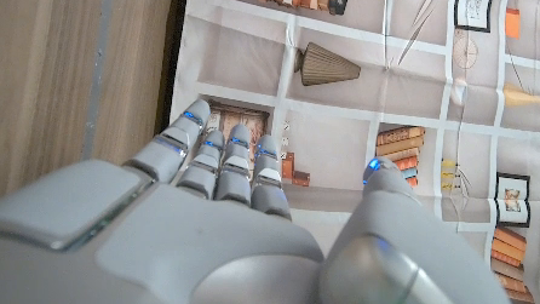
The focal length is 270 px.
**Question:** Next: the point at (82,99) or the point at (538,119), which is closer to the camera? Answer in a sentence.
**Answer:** Of the point at (538,119) and the point at (82,99), the one nearer the lens is the point at (82,99).

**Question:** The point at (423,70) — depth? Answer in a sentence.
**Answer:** Looking through the camera, the point at (423,70) is about 21.2 inches away.

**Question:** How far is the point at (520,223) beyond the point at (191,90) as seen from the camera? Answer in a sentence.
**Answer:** The point at (520,223) is farther from the camera than the point at (191,90) by 4.2 inches.

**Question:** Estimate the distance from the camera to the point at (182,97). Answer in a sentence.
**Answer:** Looking through the camera, the point at (182,97) is about 18.5 inches away.

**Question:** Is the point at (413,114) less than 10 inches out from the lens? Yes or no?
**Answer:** no

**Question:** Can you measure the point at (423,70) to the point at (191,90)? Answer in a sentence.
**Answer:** The point at (191,90) lies at a distance from the point at (423,70) of about 18.4 inches.

